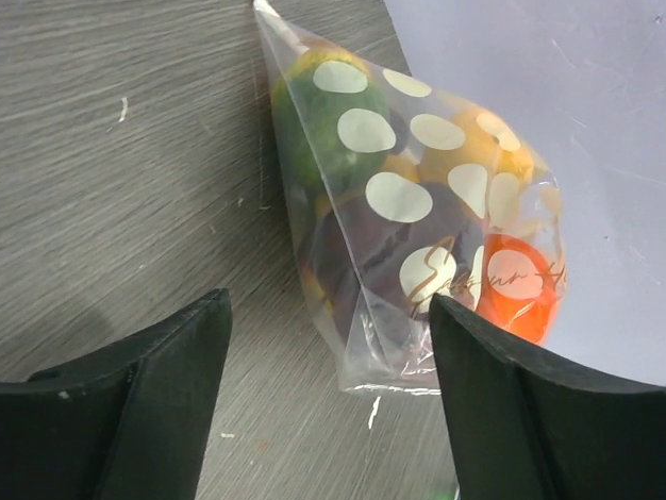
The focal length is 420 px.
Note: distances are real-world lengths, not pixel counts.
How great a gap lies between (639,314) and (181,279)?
0.586 m

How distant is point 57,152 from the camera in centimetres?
16.5

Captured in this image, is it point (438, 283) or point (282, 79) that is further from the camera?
point (282, 79)

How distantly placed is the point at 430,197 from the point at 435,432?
271 mm

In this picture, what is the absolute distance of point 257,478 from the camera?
0.215 m

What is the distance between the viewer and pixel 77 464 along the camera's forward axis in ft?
0.208

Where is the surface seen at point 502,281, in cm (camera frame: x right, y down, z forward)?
(8.5, 1.6, 20.8)

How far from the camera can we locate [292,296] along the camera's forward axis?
0.255 m

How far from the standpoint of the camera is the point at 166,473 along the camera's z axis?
0.093 meters

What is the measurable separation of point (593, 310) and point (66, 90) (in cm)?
62.7

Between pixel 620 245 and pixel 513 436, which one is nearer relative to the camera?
pixel 513 436

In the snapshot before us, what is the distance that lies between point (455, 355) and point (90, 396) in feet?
0.294

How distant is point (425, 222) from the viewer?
16.9cm

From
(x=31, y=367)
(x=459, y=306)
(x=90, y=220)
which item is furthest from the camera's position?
(x=90, y=220)

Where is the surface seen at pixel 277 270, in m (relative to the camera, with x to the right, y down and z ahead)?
(-0.033, 0.012, 0.248)

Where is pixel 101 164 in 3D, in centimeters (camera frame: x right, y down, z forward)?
(-9.9, -3.7, 17.8)

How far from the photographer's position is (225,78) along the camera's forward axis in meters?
0.239

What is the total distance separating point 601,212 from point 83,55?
1.738 feet

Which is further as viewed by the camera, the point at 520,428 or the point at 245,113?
the point at 245,113

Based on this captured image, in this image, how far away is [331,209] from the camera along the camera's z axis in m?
0.178

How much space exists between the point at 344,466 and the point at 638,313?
47.9cm

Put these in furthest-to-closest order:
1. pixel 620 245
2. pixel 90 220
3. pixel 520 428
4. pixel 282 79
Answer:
pixel 620 245 → pixel 282 79 → pixel 90 220 → pixel 520 428

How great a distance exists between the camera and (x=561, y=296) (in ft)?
0.730
